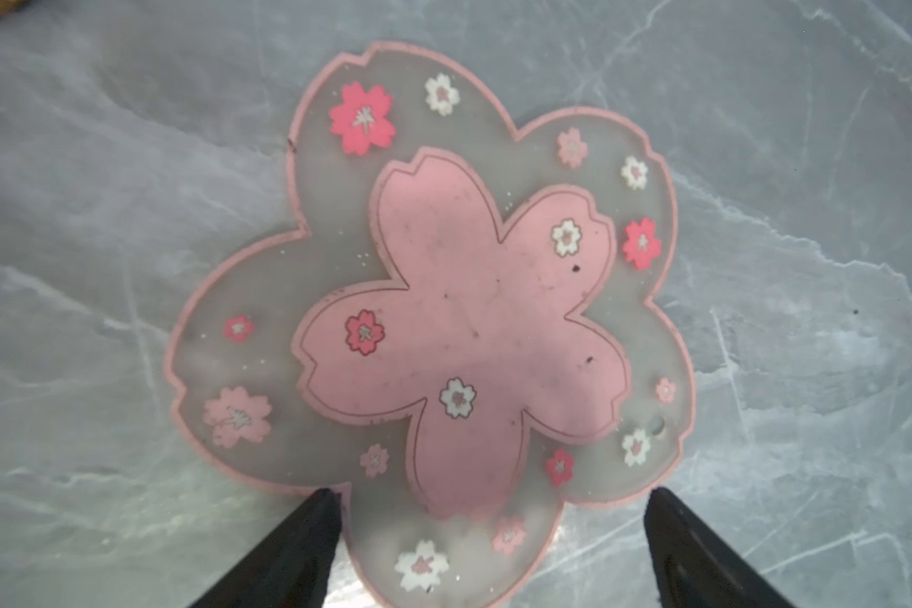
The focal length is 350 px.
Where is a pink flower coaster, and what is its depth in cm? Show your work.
Location: (449, 365)
Endpoints: (347, 533), (587, 108)
Size in pixels = √((587 − 347)² + (533 − 108)²) = 488 px
Real size ≈ 14.0 cm
Depth = focal length × real size / size in pixels = 350 × 14.0 / 488 = 10.0 cm
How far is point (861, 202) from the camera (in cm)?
14.6
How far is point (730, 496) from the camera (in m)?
0.131
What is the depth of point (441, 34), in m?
0.104
